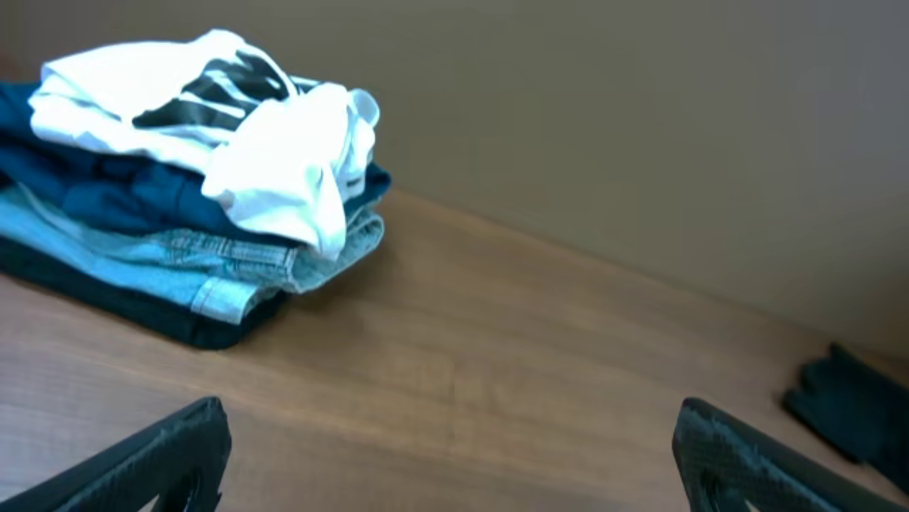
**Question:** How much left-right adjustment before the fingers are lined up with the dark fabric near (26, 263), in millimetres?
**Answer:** 292 millimetres left

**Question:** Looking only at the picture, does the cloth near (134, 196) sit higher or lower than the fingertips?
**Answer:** higher

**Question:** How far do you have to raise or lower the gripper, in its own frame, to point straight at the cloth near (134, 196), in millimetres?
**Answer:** 29 millimetres down

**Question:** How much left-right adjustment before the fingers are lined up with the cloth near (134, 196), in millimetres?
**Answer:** 221 millimetres left

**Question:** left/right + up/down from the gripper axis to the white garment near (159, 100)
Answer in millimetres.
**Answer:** 213 millimetres left, then 29 millimetres up

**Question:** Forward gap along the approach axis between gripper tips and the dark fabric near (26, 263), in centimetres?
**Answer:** 20.5 centimetres

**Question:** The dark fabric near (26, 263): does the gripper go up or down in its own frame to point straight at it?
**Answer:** down

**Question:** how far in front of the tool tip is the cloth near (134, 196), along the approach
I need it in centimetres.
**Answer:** 22.9 centimetres

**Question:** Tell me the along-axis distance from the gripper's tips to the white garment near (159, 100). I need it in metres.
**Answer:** 0.273 metres

